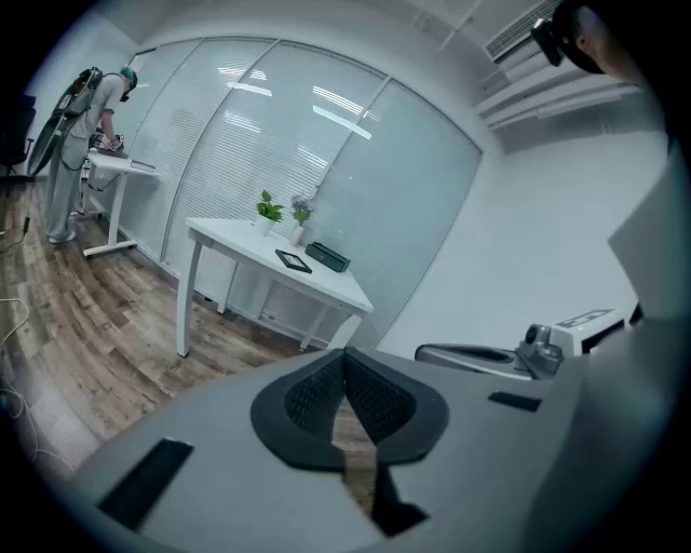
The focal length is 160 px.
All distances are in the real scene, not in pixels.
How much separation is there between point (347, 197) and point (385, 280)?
0.695 m

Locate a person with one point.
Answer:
[82,142]

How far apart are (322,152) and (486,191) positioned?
4.374ft

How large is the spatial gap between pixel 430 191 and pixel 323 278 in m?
1.107

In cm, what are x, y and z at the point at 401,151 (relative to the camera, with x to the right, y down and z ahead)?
(42.2, -91.4, 101.1)

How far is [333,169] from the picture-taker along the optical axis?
1005mm

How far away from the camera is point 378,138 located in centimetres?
97.1

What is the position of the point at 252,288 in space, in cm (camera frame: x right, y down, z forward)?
(-69.8, 11.3, 113.2)

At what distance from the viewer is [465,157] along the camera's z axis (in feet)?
3.470

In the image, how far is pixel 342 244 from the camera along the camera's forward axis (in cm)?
115.9

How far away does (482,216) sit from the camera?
1001 millimetres

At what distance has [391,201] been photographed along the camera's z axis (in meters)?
1.112

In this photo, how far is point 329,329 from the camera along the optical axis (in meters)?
1.303

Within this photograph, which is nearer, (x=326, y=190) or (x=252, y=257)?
(x=252, y=257)

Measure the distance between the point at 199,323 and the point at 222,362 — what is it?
35.2cm

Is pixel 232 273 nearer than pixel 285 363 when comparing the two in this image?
No

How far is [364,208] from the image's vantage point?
1.107 m

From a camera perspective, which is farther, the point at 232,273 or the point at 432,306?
the point at 432,306
